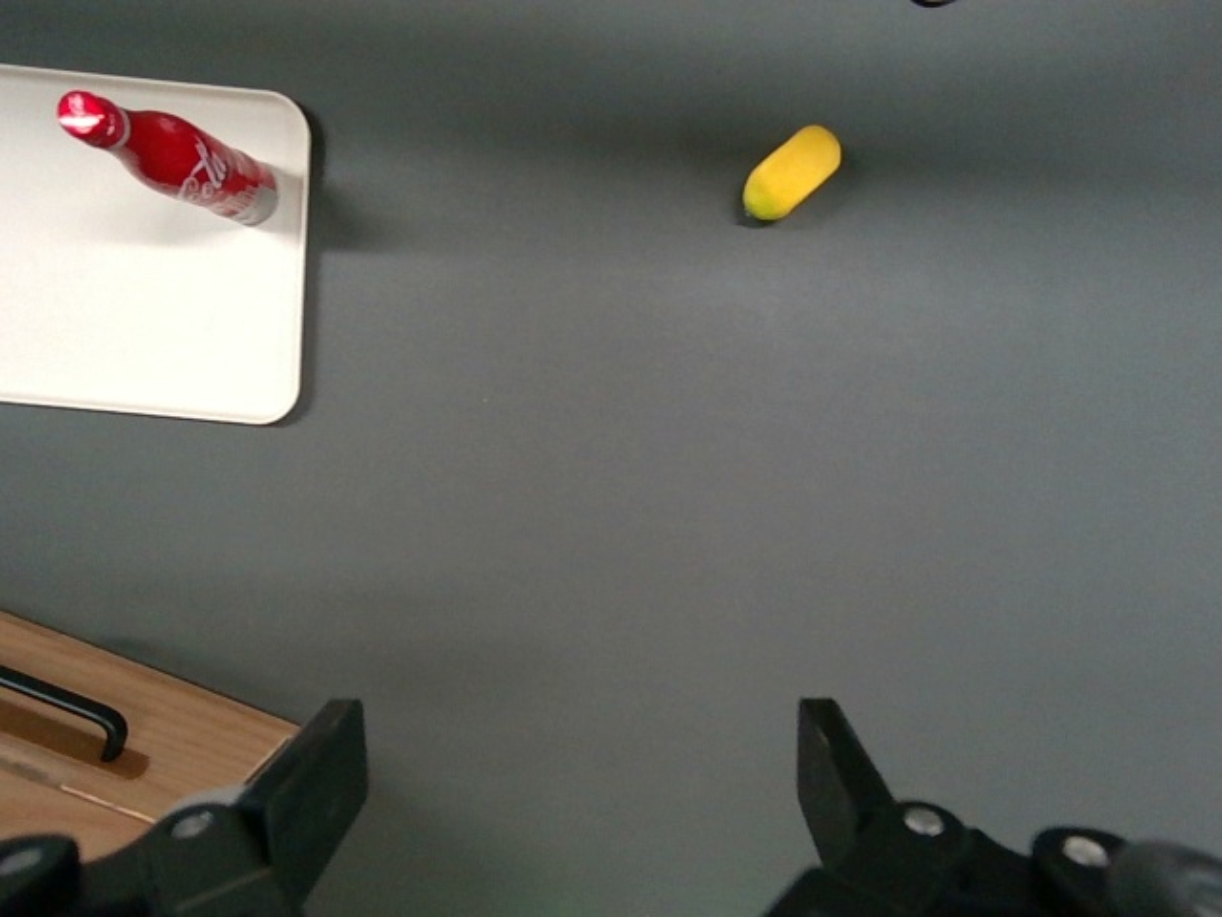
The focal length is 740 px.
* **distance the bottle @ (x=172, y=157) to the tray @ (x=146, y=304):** 18.3 cm
